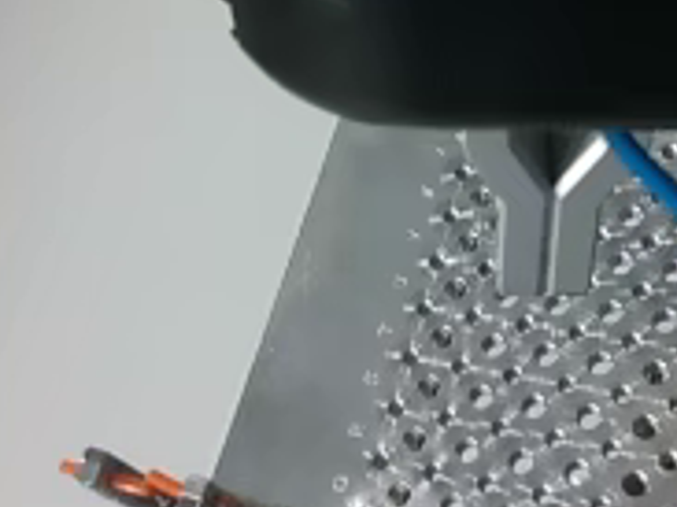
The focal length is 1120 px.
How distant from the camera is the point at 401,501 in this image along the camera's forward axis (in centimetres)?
39.8

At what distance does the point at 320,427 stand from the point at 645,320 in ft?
0.41

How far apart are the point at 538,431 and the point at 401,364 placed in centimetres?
5.9

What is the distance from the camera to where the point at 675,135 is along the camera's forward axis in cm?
42.6

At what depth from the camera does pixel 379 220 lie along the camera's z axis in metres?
0.45

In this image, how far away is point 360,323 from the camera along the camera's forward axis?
1.419 feet

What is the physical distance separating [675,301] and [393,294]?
10.7 centimetres

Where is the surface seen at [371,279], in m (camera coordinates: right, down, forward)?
(0.013, 0.010, 0.440)

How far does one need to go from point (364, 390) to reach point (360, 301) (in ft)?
0.12

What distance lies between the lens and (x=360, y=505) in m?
0.40

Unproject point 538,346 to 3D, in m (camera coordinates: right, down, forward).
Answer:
(0.073, 0.034, 0.405)

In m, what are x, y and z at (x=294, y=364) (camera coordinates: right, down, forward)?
(-0.017, 0.042, 0.434)

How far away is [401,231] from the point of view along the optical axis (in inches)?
17.54

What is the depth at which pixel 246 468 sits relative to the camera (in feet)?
1.38

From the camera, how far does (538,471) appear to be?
0.38 m

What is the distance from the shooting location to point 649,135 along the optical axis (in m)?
0.43

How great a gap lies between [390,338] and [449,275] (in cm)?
3.3
